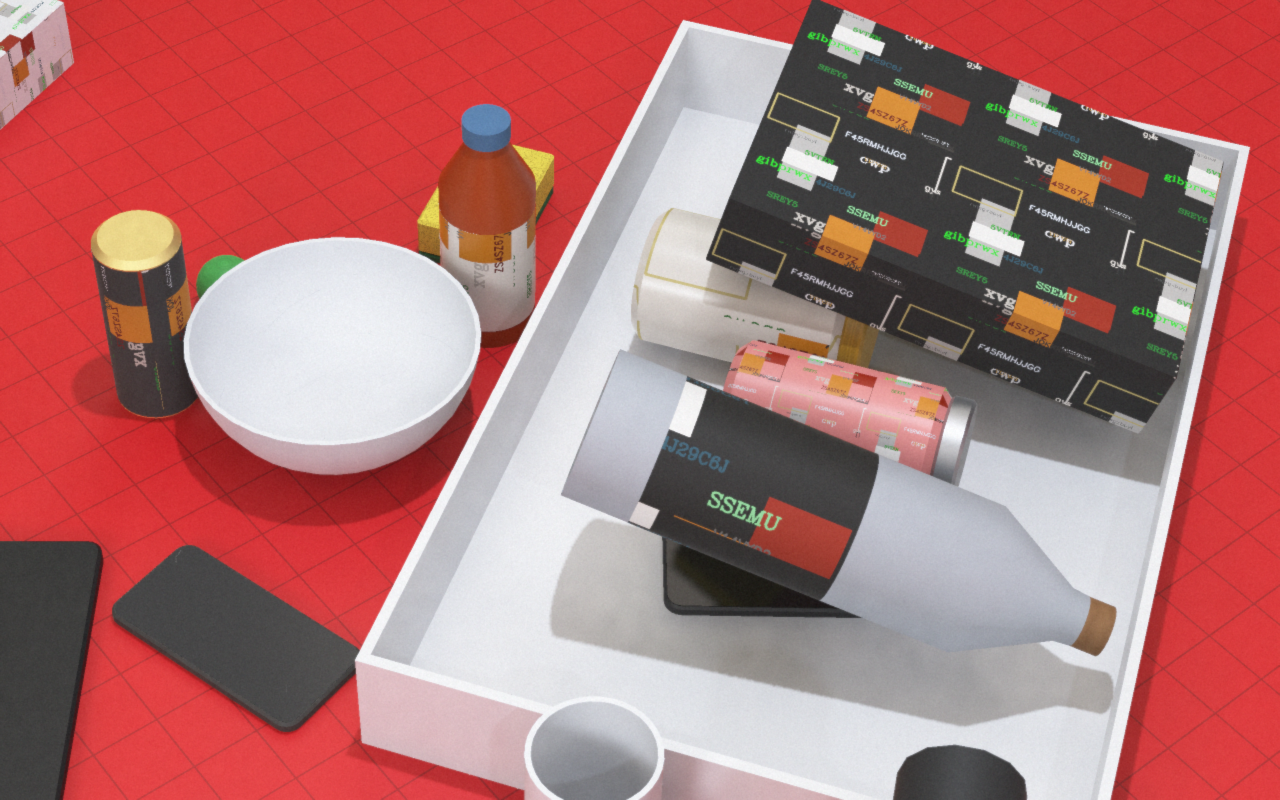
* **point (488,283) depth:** 1.48 m
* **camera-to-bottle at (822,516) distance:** 1.26 m
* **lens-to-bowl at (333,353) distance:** 1.50 m
